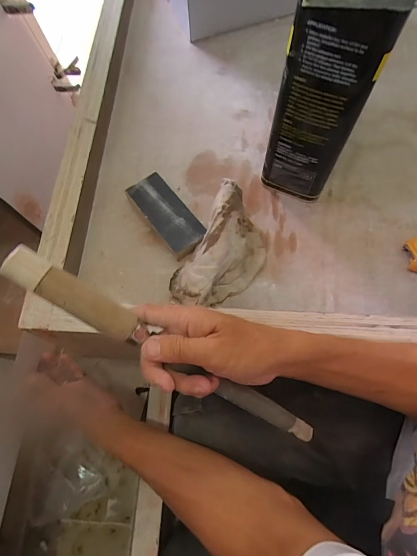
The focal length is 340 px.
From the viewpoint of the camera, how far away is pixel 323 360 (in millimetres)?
285

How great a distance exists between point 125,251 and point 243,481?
302mm

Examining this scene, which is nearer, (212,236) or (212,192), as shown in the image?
(212,236)

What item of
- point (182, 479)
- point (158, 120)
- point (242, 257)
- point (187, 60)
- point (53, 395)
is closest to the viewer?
point (182, 479)

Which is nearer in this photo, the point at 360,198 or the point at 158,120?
the point at 360,198

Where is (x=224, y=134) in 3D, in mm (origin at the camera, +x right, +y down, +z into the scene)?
(24, -219, 514)

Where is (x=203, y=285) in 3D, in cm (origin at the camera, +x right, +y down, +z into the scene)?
(-0.6, 0.8, 37.1)

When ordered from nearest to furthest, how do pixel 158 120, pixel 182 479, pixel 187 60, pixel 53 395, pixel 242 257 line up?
pixel 182 479 < pixel 242 257 < pixel 53 395 < pixel 158 120 < pixel 187 60

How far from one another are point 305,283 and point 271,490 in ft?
0.755

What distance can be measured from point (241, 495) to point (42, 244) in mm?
353

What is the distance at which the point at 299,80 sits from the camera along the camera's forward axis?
0.317 meters

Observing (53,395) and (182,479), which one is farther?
(53,395)

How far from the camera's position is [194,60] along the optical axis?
57.8cm

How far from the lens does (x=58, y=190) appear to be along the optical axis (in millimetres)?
437

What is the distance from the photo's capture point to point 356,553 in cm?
23.8

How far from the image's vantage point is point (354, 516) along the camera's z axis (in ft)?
1.336

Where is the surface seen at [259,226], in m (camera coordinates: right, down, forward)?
(0.069, -0.070, 0.454)

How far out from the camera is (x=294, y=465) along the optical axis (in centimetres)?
40.2

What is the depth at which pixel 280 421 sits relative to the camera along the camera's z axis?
0.330 meters

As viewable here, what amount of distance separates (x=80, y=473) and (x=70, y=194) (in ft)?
1.685

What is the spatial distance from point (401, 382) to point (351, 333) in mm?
68

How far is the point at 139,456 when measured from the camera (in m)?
0.400

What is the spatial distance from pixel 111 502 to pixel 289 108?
2.378 ft
